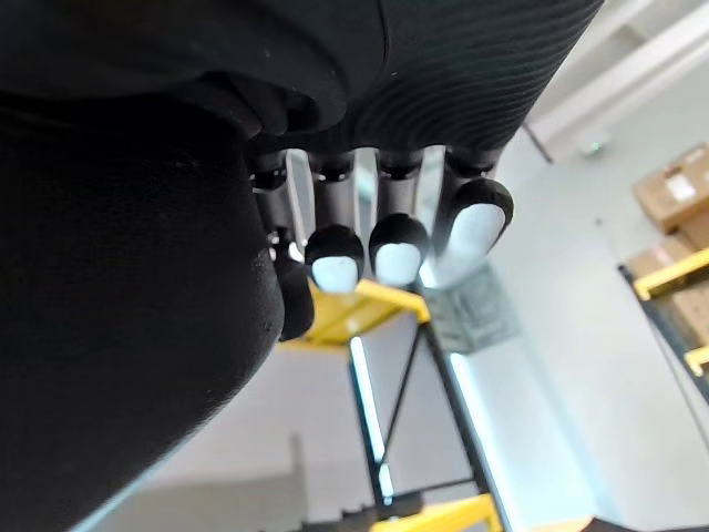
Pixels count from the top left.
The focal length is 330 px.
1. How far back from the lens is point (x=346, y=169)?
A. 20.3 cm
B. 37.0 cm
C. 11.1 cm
C
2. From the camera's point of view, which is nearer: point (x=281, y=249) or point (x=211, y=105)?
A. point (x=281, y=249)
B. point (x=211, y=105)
B
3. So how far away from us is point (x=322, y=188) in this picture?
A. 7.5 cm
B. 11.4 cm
B
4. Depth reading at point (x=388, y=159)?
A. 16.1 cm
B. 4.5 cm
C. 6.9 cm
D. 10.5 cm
D
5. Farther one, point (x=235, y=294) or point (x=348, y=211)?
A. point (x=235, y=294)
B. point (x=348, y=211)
B
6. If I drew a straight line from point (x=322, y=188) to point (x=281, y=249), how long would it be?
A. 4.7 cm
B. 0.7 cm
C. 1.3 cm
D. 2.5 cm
D
